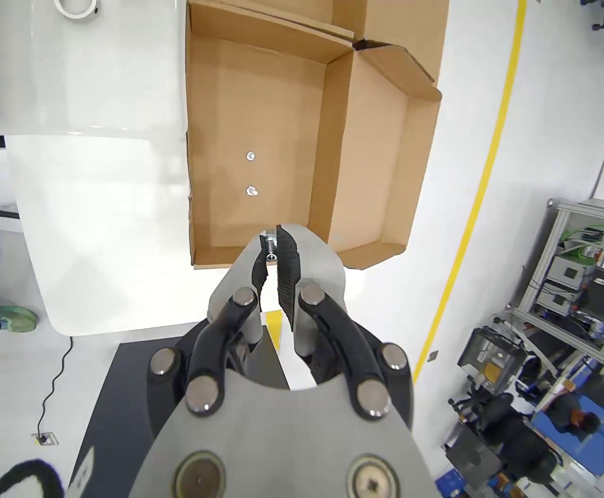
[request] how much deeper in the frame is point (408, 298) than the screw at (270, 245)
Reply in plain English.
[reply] Just about 158.9 cm.
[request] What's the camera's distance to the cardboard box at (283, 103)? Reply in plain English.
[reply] Looks like 35.1 cm.
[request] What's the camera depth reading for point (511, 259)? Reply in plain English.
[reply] Looks like 204.3 cm.
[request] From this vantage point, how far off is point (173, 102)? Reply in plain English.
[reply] 30.3 cm from the camera.
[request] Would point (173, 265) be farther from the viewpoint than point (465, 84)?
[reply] Nope
